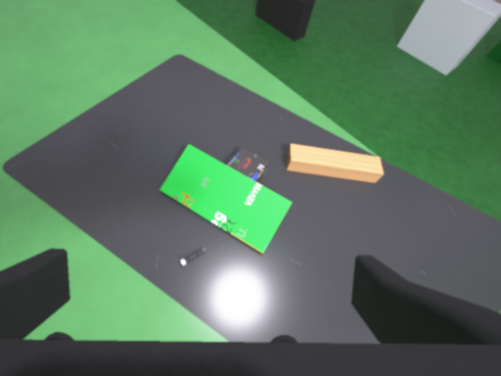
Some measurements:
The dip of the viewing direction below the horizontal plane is 57°.
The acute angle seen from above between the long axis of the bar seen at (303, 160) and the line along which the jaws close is 4°.
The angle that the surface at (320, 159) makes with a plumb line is 89°.
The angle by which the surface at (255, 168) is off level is 1°.
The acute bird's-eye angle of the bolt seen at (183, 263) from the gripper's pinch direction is 36°.
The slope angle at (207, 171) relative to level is 25°.
